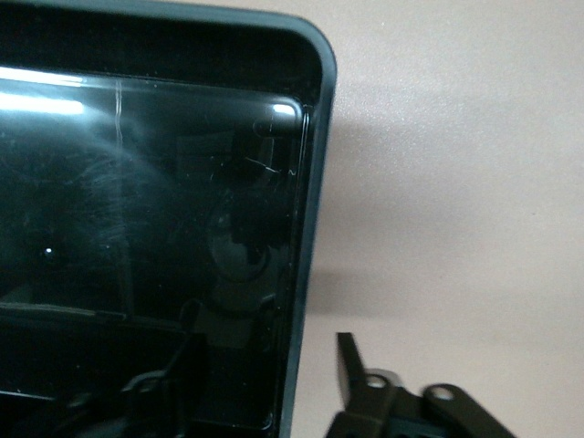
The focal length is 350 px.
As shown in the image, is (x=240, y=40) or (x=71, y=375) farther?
(x=71, y=375)

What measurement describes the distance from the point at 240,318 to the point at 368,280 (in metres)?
0.082

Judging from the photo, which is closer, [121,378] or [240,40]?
[240,40]

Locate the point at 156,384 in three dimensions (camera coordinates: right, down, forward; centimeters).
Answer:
(-4.4, 5.3, 11.3)

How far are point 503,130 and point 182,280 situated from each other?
0.200 meters

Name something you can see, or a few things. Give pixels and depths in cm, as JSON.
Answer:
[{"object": "wall", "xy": [306, 273], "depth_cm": 11.3}]

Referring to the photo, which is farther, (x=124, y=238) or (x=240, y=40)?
(x=124, y=238)

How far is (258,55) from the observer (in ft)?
0.374

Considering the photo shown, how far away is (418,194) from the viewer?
197 millimetres

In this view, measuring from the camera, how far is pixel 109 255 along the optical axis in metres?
0.213

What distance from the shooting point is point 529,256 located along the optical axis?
0.662 feet

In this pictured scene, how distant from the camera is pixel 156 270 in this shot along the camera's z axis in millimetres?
213

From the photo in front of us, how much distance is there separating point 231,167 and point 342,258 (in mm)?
83

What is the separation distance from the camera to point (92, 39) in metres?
0.120

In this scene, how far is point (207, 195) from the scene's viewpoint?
0.199 meters

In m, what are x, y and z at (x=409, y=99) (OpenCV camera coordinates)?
(0.061, -0.064, 0.186)

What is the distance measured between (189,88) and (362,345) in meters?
0.182

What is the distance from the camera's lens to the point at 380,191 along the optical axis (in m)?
0.198
